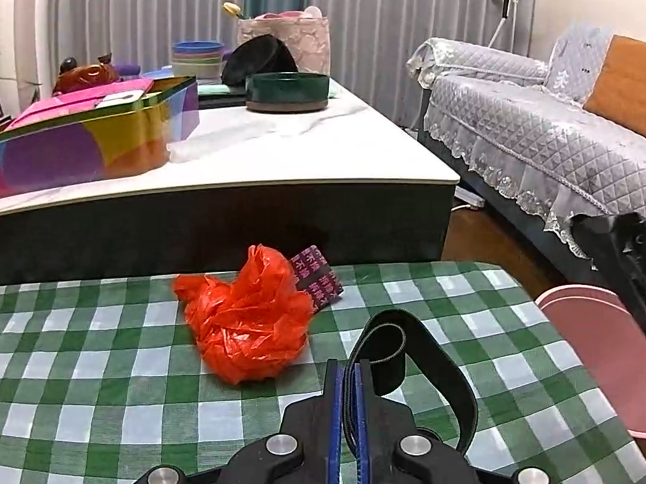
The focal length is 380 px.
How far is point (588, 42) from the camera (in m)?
1.288
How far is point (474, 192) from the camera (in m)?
1.336
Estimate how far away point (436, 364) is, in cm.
13.5
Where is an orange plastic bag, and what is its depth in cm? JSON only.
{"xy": [248, 325], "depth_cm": 24.5}
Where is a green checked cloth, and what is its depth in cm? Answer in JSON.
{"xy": [42, 397], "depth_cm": 21.7}
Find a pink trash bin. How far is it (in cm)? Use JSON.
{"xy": [645, 378], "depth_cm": 39.9}
